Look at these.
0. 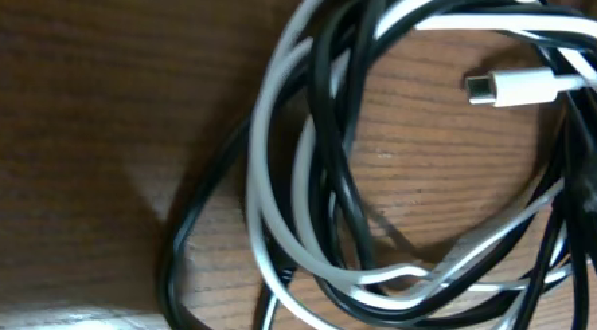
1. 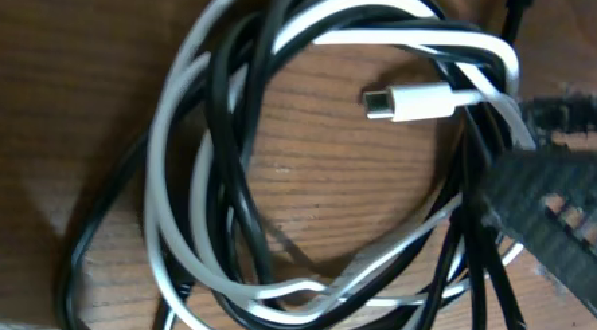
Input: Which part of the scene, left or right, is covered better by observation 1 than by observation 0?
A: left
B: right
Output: B
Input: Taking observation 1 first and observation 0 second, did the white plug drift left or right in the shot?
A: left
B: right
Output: B
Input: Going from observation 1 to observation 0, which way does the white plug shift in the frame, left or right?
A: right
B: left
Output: A
